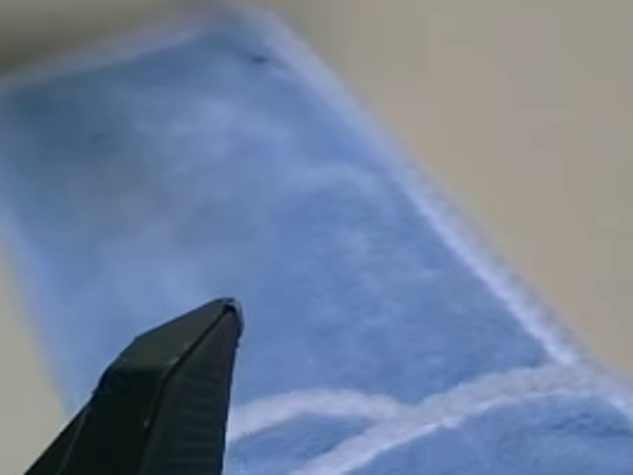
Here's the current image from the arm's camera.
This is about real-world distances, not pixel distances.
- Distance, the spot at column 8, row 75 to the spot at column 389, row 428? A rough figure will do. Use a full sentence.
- The vector from the spot at column 8, row 75 to the spot at column 389, row 428 has a length of 19 cm.
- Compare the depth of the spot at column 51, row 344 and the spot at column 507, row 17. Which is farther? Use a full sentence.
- Looking at the spot at column 51, row 344 and the spot at column 507, row 17, the one further back is the spot at column 507, row 17.
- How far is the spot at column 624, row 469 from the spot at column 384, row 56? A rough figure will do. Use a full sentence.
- The actual distance between the spot at column 624, row 469 and the spot at column 384, row 56 is close to 17 cm.
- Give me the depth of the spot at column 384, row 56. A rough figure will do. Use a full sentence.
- The spot at column 384, row 56 is at a depth of 31 cm.
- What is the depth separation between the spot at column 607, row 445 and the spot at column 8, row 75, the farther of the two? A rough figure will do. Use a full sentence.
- The depth of the spot at column 8, row 75 exceeds that of the spot at column 607, row 445 by 13 cm.
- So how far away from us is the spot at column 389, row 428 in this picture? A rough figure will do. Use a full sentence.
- As far as I can tell, the spot at column 389, row 428 is 21 cm from the camera.
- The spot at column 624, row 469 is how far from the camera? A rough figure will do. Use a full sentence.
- In this image, the depth of the spot at column 624, row 469 is roughly 19 cm.
